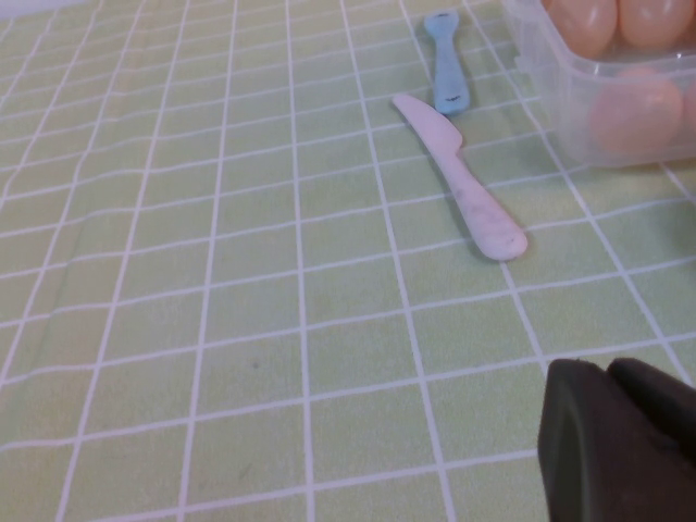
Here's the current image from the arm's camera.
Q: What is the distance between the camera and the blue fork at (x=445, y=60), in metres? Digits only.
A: 0.481
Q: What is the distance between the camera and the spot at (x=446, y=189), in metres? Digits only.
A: 0.378
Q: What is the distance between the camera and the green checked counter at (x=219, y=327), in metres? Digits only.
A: 0.332
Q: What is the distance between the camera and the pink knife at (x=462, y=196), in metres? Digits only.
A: 0.362
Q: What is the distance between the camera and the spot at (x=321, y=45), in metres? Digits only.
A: 0.554
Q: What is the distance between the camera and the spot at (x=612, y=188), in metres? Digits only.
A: 0.352
